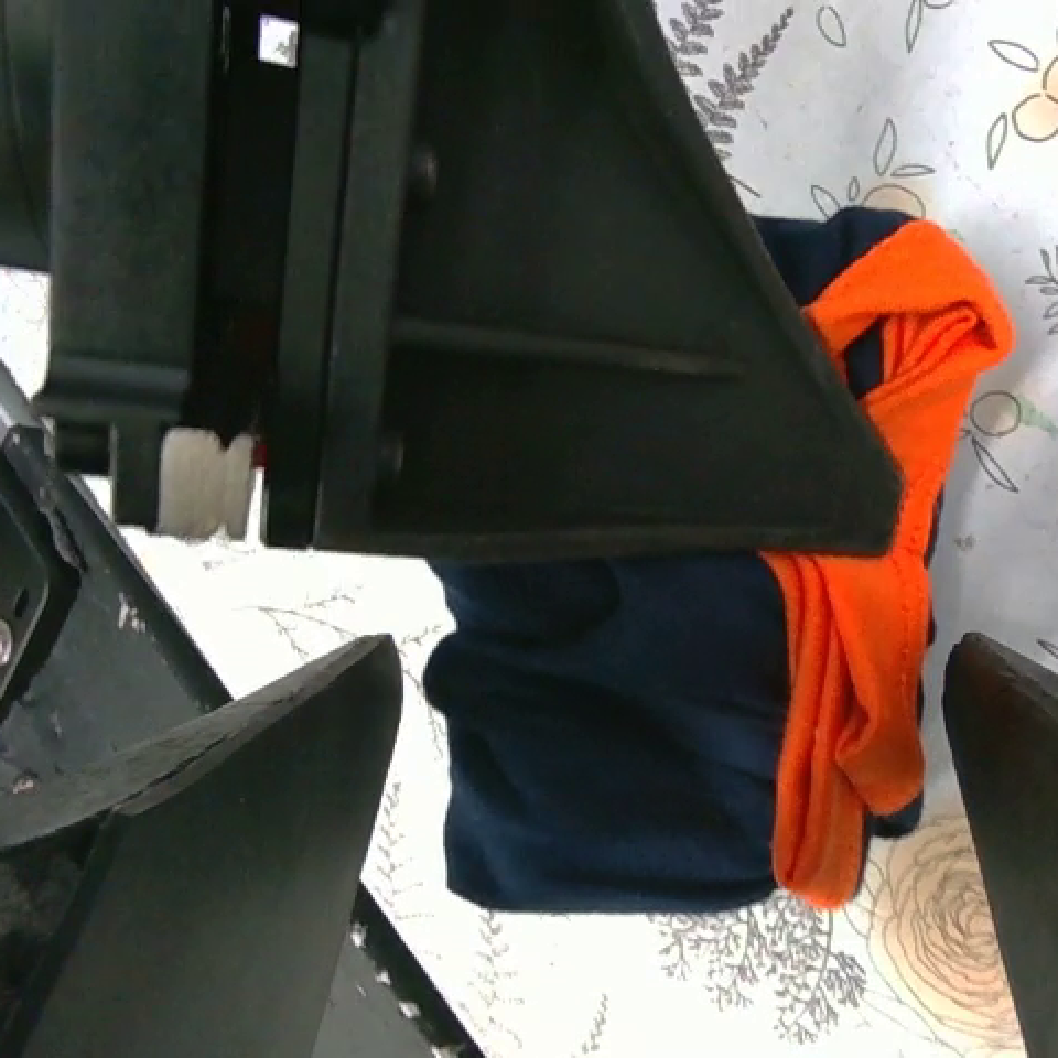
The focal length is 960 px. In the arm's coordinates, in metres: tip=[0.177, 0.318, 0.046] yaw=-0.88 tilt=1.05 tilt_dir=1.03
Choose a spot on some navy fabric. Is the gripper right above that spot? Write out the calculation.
Navy fabric: pixel (607, 666)
Spot straight below the gripper: (667, 657)
Error right in the image ≈ 0.001 m
Error up in the image ≈ -0.001 m
Image right, in the arm's axes = (cos(yaw), sin(yaw)) = (cos(-0.88), sin(-0.88)) = (0.637, -0.771)
Image up, in the arm's axes = (-sin(yaw), cos(yaw)) = (0.771, 0.637)
Move = error right × image right + error up × image up = 0.001 × (0.637, -0.771) + (-0.001) × (0.771, 0.637) = (0.000, -0.001) m
New position = tip + move = (0.177, 0.318) + (0.000, -0.001) = (0.177, 0.317) m
Length of the move = √(0.000² + (-0.001)²) = 0.001 m
Lined up (within 0.02 m)? 0.001 < 0.02, so yes
